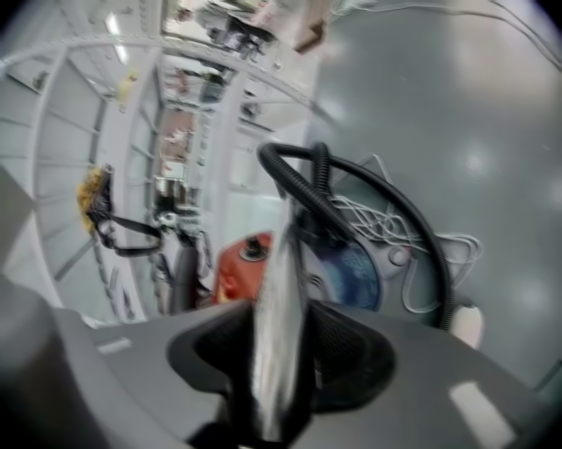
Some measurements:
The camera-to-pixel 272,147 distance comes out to 29.1 centimeters.
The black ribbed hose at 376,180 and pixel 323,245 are 28.8 centimeters apart.
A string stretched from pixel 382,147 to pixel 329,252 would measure 39.0 centimeters.
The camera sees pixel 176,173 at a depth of 429.1 centimeters.
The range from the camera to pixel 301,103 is 64.2 centimeters.
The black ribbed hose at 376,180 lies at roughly 38.4 centimeters from the camera.
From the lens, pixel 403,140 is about 33.4 centimeters away.
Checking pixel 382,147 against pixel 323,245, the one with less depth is pixel 323,245.
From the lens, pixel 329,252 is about 30.2 centimeters away.
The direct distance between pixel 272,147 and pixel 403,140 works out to 39.8 centimeters.
